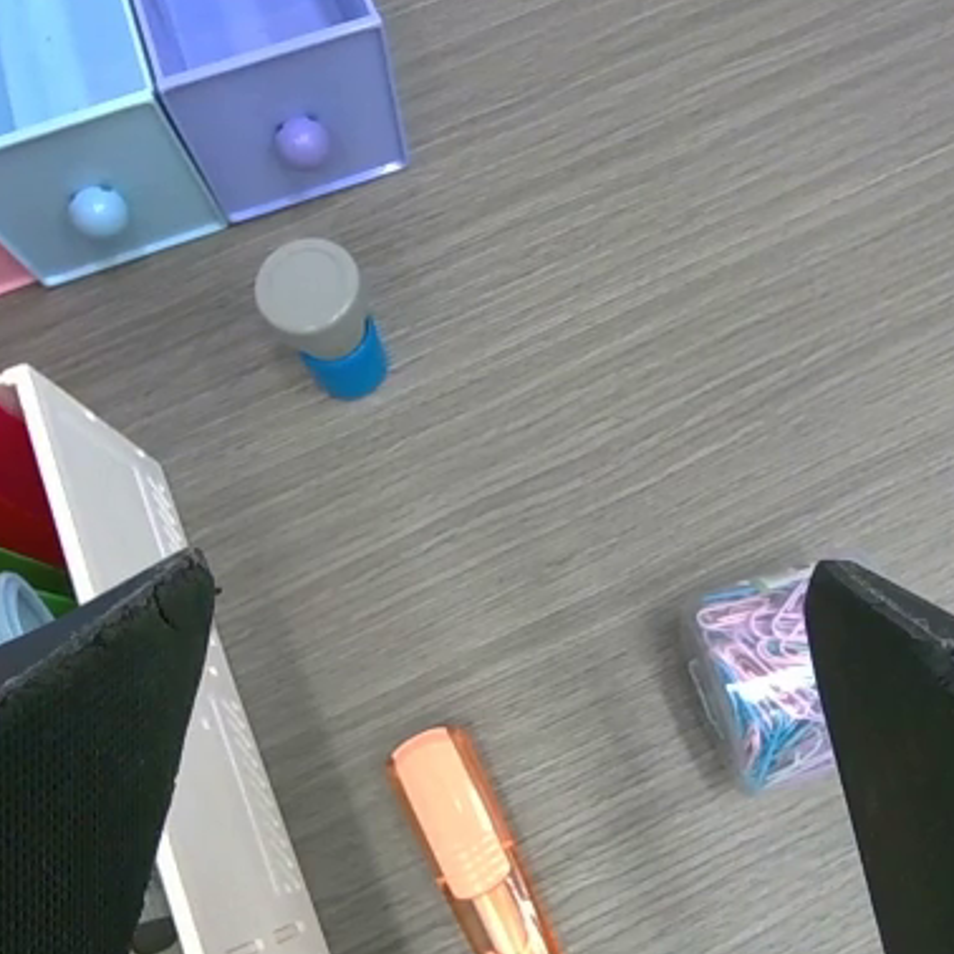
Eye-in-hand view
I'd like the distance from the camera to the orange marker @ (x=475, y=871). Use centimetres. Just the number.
28.6
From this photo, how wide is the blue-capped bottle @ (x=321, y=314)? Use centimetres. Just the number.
2.8
